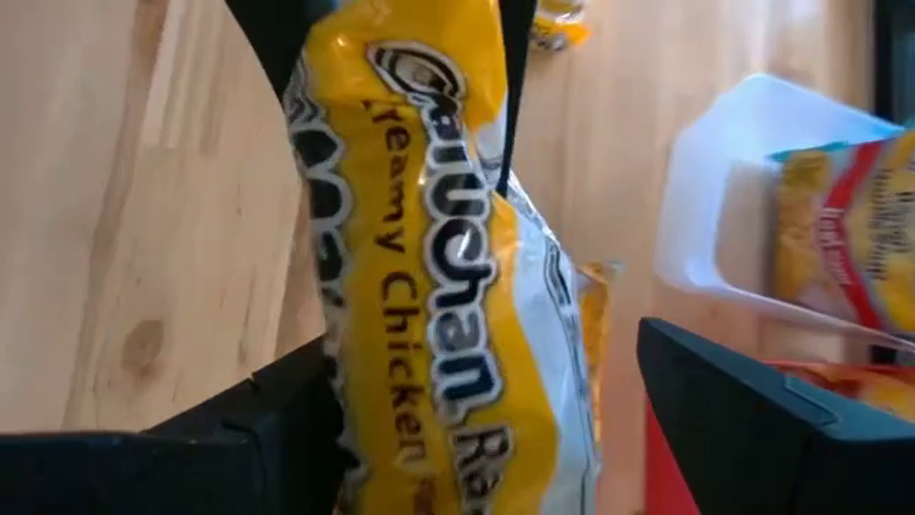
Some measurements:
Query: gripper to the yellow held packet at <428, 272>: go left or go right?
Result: Going by the photo, left.
